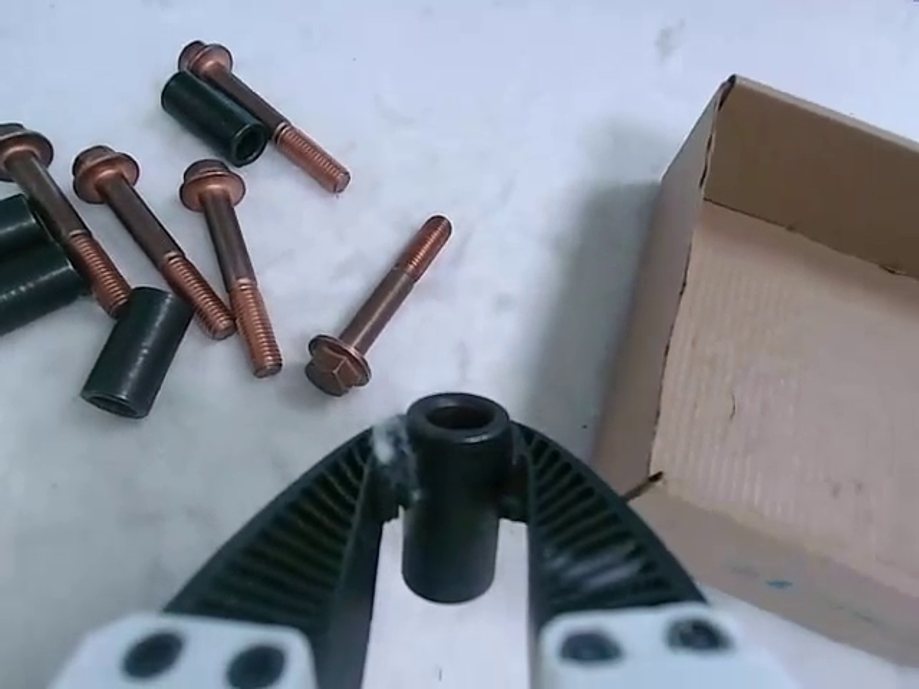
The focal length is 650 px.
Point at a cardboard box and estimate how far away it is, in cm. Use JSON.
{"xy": [764, 395], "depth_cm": 22.2}
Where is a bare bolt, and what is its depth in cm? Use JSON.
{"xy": [106, 175], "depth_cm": 20.6}
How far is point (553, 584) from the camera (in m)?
0.087
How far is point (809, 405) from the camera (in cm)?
22.3
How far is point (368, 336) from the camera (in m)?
0.195
